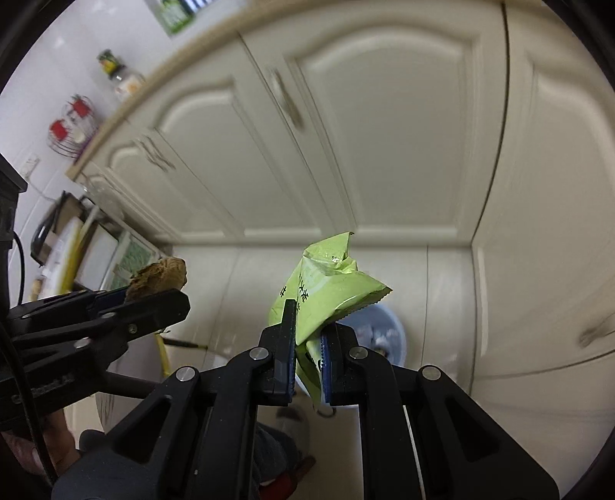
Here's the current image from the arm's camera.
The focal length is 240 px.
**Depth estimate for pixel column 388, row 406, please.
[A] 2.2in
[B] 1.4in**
[A] 2.2in

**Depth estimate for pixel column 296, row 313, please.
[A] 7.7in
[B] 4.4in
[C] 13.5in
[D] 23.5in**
[B] 4.4in

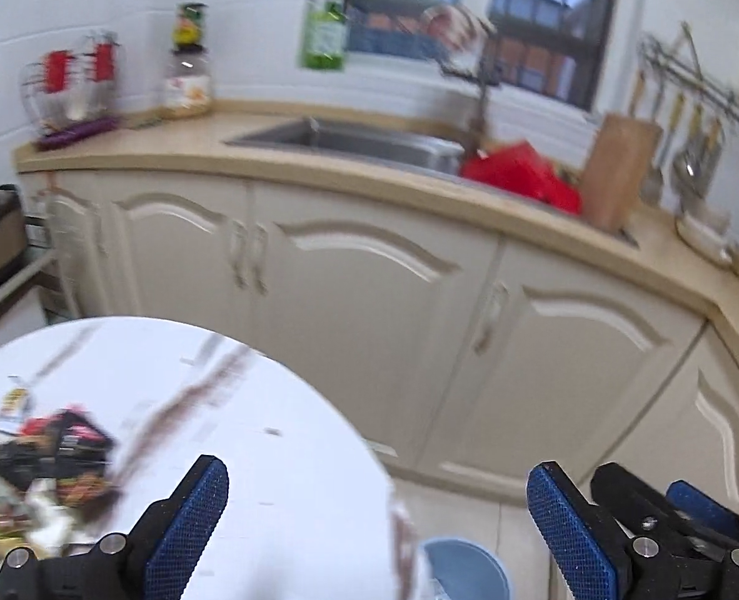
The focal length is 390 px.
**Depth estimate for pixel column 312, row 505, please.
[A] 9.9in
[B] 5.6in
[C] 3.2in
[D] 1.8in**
[A] 9.9in

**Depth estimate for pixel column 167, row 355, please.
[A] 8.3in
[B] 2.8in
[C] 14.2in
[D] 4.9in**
[C] 14.2in

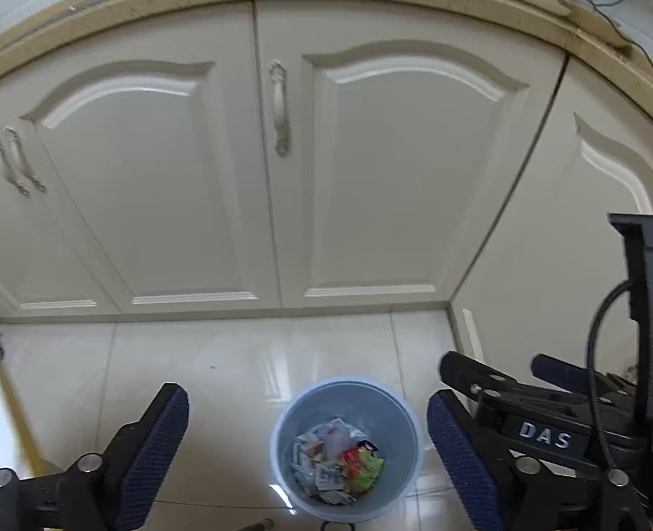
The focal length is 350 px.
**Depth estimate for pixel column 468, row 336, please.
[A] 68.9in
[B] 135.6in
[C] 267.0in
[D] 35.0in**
[D] 35.0in

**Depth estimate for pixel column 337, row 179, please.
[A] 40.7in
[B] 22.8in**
[B] 22.8in

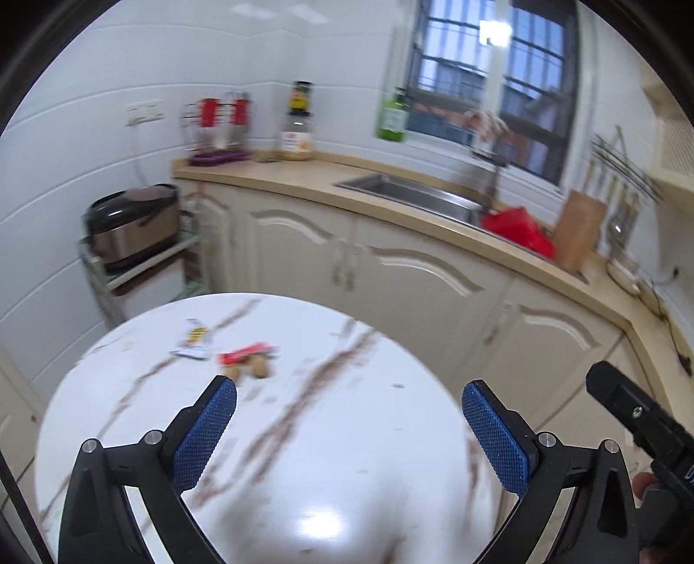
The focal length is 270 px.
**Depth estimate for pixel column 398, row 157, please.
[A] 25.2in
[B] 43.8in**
[B] 43.8in

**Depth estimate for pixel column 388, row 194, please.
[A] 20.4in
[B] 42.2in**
[B] 42.2in

